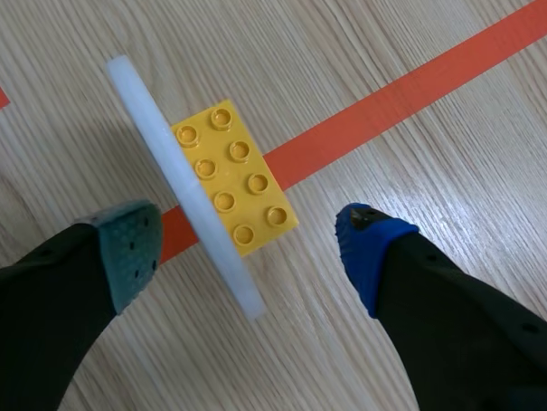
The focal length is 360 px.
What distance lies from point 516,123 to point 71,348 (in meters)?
0.23

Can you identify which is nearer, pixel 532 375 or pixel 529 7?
pixel 532 375

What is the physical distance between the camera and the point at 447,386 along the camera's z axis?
0.08m

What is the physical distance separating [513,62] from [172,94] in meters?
0.19

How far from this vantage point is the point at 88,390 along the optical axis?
16.7 centimetres

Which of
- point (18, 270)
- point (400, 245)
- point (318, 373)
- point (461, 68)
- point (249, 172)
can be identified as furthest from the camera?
point (461, 68)

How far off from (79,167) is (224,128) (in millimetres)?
81

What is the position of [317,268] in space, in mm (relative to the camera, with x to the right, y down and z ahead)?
(22, 32, 179)

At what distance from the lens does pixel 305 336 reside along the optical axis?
6.91 inches

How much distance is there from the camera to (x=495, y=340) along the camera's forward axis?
0.07m

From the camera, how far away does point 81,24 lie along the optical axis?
7.21 inches

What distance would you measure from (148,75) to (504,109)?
19.5 cm

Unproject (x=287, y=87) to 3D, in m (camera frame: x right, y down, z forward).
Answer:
(0.008, -0.062, 0.187)

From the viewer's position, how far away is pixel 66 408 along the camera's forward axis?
16.5cm

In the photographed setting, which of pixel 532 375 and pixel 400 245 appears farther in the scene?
pixel 400 245

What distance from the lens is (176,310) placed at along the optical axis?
0.567 ft

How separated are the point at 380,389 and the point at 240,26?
0.662ft

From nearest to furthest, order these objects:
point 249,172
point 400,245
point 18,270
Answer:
point 18,270 < point 400,245 < point 249,172

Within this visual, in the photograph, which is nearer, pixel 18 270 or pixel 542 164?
pixel 18 270

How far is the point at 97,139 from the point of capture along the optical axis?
7.02 inches

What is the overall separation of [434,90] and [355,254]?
0.402ft

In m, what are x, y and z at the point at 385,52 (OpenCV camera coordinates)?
(0.062, -0.084, 0.192)

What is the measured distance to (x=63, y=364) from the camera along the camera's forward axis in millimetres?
91
